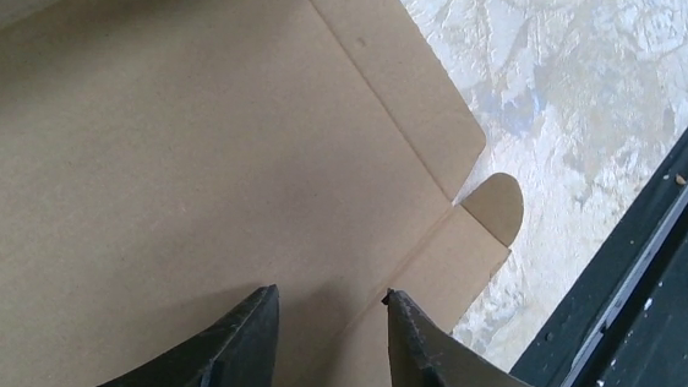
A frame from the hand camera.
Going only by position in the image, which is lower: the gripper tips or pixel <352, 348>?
pixel <352, 348>

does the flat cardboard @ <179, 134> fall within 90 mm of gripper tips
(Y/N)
Y

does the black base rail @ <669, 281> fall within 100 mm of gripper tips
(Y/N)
N

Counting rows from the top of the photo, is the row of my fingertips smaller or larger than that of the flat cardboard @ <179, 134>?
larger

